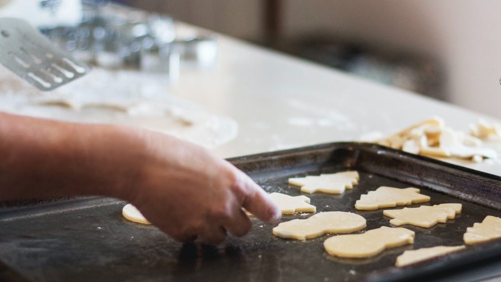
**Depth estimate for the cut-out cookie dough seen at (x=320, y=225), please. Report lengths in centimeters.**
Depth: 105.6 centimeters.

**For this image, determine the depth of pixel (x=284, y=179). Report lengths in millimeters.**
About 1235 millimeters from the camera.

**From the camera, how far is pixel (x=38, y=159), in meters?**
0.909 meters.

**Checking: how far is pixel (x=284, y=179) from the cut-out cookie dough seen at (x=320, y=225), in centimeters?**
I'd say 18.7 centimeters.

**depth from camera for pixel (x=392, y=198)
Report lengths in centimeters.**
114.1 centimeters, roughly.

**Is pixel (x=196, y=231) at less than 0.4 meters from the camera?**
no

